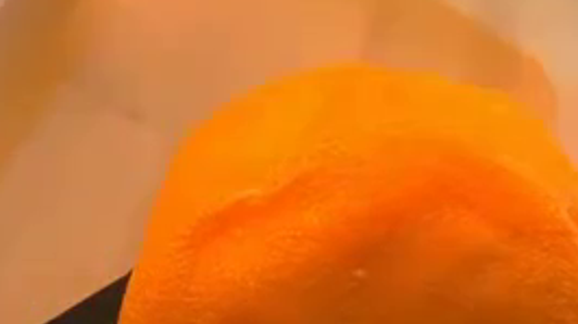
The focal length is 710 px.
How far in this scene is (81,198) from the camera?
0.177 m

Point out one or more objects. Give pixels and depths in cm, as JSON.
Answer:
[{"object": "orange", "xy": [379, 305], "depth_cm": 7.6}, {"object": "board", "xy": [255, 11], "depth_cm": 23.6}]

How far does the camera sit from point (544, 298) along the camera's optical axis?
0.076 meters

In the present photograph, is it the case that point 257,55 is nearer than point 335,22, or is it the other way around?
point 257,55

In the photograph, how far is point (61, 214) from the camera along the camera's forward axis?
173mm

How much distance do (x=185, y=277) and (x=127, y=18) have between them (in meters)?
0.149

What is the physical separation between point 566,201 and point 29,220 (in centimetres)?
13.0

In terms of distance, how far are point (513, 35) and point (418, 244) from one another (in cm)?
24.1

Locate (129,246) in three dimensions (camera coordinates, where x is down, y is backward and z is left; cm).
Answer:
(2.1, -17.7, 4.0)

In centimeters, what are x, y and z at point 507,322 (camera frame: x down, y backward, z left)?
(1.8, -7.6, -2.4)

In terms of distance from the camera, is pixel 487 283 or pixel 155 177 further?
pixel 155 177

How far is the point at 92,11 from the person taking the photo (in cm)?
20.2

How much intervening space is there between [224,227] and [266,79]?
15.0 centimetres

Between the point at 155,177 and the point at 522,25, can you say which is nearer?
the point at 155,177

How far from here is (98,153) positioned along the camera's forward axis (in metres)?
0.186

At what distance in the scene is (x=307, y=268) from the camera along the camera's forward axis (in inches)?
2.98

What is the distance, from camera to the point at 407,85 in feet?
0.286

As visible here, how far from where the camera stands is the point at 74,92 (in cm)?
19.1
